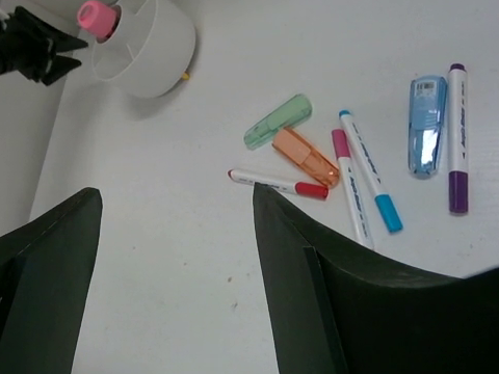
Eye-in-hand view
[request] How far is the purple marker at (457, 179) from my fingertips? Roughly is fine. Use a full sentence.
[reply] The purple marker at (457, 179) lies roughly 262 mm from the fingertips.
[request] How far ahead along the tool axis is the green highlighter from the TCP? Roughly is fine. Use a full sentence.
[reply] Measured along the approach axis, the fingertips are short of the green highlighter by 224 mm.
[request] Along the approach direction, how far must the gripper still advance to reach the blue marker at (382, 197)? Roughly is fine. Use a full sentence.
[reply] The approach depth from the fingertips to the blue marker at (382, 197) is about 103 mm.
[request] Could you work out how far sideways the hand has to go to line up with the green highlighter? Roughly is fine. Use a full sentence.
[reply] The horizontal offset in the image from the tool tip to the green highlighter is 114 mm to the right.
